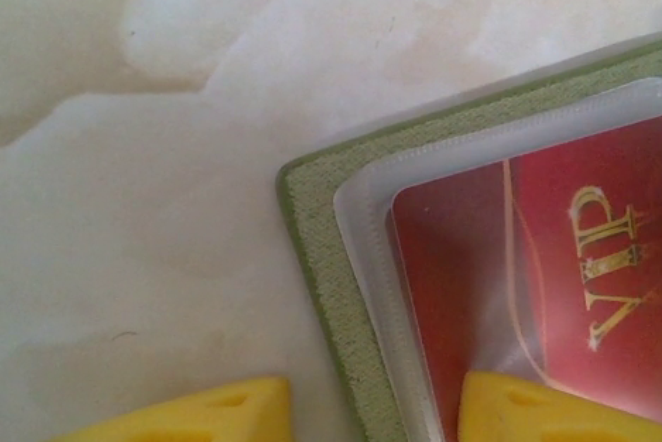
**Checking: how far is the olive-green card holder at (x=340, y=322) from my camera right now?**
I'd estimate 0.093m.

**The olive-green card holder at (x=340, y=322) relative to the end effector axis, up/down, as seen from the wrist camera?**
About 0.012m up.

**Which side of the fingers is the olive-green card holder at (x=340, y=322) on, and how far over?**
It comes to 0.006m to the left.

